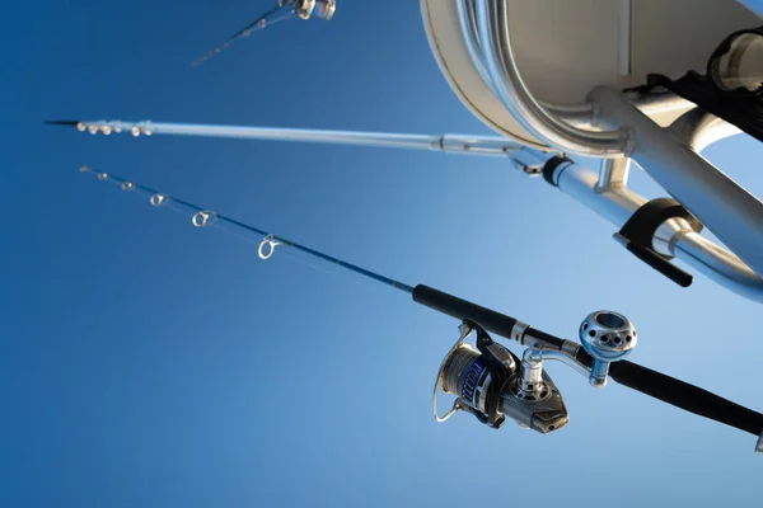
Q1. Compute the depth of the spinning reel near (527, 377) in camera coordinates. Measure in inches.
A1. 23.7 inches

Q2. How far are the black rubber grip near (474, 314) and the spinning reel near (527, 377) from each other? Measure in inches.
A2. 3.4 inches

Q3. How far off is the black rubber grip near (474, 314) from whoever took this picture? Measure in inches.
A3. 26.0 inches

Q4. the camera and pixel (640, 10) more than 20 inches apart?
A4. Yes

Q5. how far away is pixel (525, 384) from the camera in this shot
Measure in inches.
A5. 23.8 inches

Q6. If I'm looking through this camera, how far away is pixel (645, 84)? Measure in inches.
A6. 30.7 inches

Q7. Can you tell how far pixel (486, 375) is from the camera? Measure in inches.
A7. 24.8 inches

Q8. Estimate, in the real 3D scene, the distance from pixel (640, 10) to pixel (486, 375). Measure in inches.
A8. 18.1 inches

